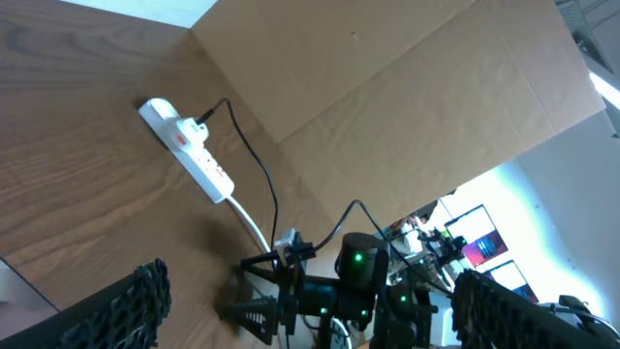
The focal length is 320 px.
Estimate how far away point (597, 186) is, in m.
3.197
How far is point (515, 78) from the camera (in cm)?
80.0
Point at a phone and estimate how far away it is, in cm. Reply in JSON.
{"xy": [26, 308], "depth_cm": 25.5}
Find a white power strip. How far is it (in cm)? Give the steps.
Pixel: (184, 135)
Edges: (154, 98), (232, 191)
Apparent size = √((232 - 154)² + (191 - 98)²) = 121 px
True size ≈ 20.6 cm
Depth = focal length · true size / apparent size = 320 · 20.6 / 121 = 54.5 cm
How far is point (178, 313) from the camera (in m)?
0.382
